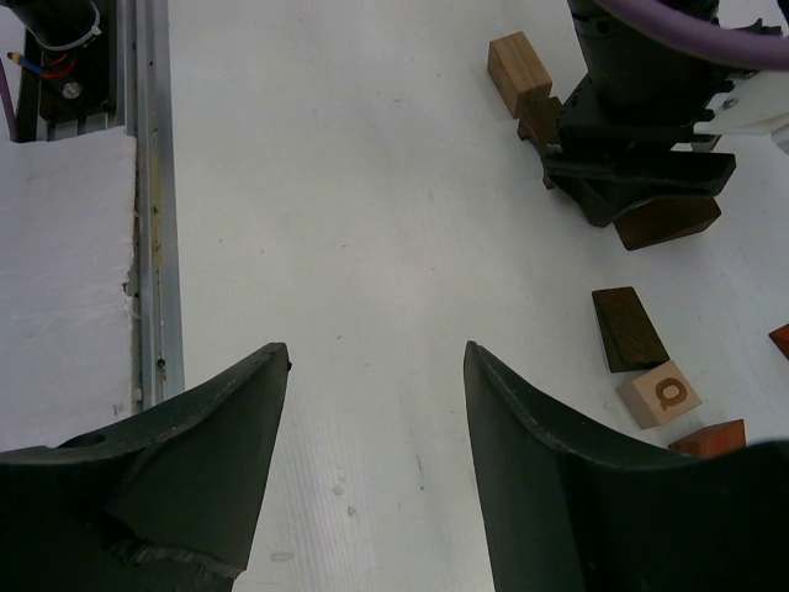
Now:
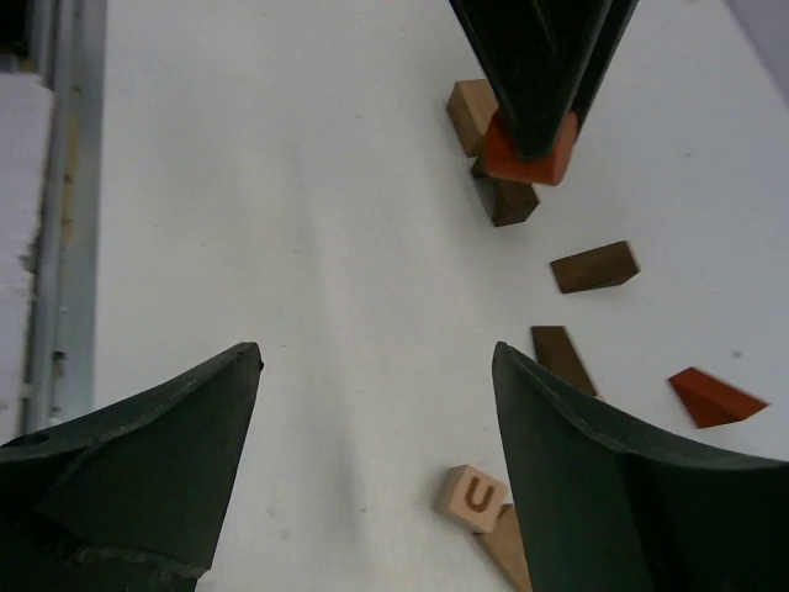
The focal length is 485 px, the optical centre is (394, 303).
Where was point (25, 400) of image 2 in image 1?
[139, 402]
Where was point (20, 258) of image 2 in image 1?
[122, 285]
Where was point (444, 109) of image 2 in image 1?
[485, 73]
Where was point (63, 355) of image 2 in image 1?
[164, 362]
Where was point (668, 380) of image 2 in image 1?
[769, 336]
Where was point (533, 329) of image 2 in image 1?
[594, 294]
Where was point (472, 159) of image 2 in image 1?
[517, 121]
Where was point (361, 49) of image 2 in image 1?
[396, 30]
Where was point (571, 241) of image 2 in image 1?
hidden
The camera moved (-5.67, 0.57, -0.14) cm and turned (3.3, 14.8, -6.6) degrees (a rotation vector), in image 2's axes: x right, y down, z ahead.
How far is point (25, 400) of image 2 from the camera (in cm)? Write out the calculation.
Match in image 1: (139, 402)
Lens distortion: small
Without the rotation = (139, 402) rotated by (-3.3, -14.8, 6.6) degrees = (-71, 410)
Parallax in x = -71 - 25 = -96 px
Pixels from centre = -71 - 394 = -465 px
Depth = (focal length · move right - pixels from centre · move ahead) / parallax = (485 · (-5.67) - (-465) · (-0.14)) / (-96) = (-2749.95 - 65.1) / (-96) = -2815.05 / (-96) = 29.3 cm
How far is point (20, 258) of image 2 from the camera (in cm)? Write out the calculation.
Match in image 1: (122, 285)
Lens distortion: small
Without the rotation = (122, 285) rotated by (-3.3, -14.8, 6.6) degrees = (-71, 266)
Parallax in x = -71 - 20 = -91 px
Pixels from centre = -71 - 394 = -465 px
Depth = (focal length · move right - pixels from centre · move ahead) / parallax = (485 · (-5.67) - (-465) · (-0.14)) / (-91) = (-2749.95 - 65.1) / (-91) = -2815.05 / (-91) = 30.9 cm
